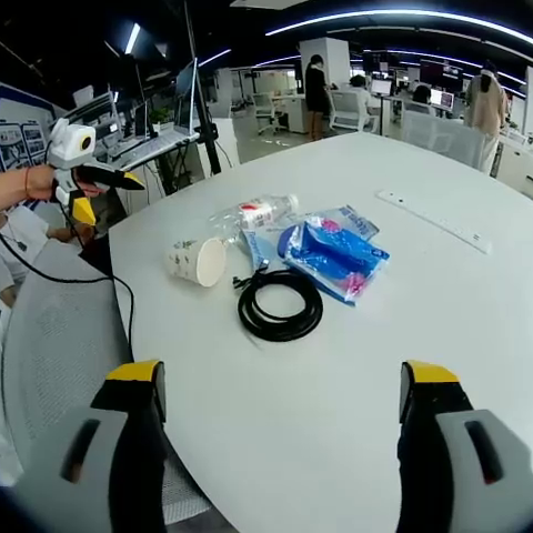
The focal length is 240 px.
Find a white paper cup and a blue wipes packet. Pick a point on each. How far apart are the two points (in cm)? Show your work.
White paper cup: pixel (197, 261), depth ~ 31.3 cm
Blue wipes packet: pixel (338, 260), depth ~ 32.3 cm
Offset in the image plane ~ 19.7 cm
Depth offset = 32.3 - 31.3 = 1.0 cm
Straight-line distance = sqrt(offset in the image plane**2 + depth offset**2) = sqrt(19.7**2 + 1.0**2) = 19.7 cm
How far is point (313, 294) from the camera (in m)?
0.307
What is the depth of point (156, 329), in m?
0.294
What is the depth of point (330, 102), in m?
2.527
